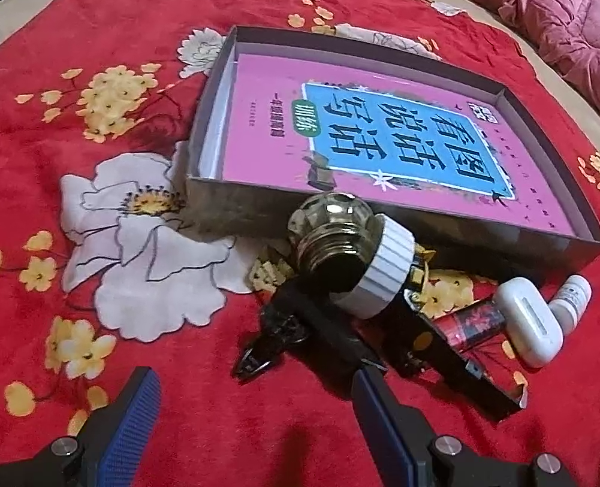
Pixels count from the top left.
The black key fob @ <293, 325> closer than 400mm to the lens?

Yes.

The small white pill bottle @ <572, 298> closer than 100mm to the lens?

No.

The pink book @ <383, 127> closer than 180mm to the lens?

No.

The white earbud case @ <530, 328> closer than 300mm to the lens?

Yes.

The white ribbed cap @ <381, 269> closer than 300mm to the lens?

Yes.

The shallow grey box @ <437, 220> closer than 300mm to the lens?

Yes.

